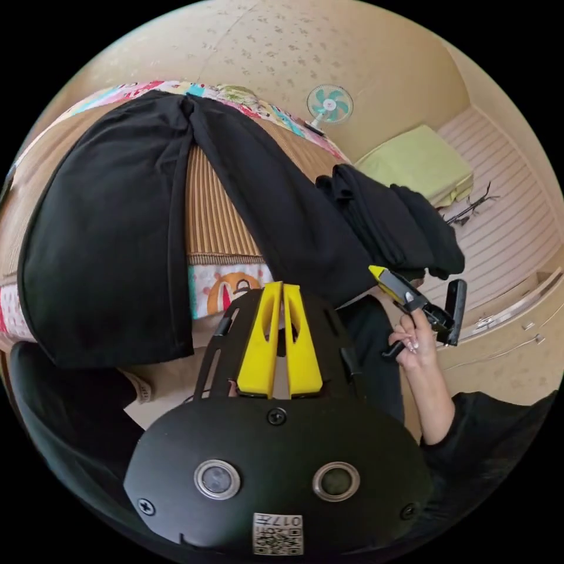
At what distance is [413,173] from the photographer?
127.7 centimetres

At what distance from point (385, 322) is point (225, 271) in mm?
395

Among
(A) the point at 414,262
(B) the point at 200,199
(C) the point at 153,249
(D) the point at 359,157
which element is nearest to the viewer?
(C) the point at 153,249

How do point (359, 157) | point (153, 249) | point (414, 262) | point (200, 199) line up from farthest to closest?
point (359, 157) → point (414, 262) → point (200, 199) → point (153, 249)

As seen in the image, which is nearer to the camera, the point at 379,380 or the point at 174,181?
the point at 174,181

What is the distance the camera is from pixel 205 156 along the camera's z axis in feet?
0.834

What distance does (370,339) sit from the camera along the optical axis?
361 millimetres

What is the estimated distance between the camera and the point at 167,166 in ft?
0.636

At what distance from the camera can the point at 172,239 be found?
0.543 ft

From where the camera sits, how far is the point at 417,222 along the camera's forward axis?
414mm

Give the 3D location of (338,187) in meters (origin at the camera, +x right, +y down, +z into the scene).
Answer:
(0.141, -0.271, 0.383)

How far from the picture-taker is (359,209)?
372 millimetres

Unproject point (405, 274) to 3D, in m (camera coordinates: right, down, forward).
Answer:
(0.315, -0.038, 0.369)

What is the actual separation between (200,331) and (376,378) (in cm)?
35.1

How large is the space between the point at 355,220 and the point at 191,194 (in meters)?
0.379

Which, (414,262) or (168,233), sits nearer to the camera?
(168,233)

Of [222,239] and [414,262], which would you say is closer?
[222,239]

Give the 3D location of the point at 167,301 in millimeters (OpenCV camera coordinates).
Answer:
(-130, 14, 157)

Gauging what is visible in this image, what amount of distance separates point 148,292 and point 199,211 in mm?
131

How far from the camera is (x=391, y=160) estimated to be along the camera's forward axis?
1.412 meters

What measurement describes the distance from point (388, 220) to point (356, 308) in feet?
0.821

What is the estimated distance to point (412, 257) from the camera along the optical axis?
0.342m

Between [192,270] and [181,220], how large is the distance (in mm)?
70
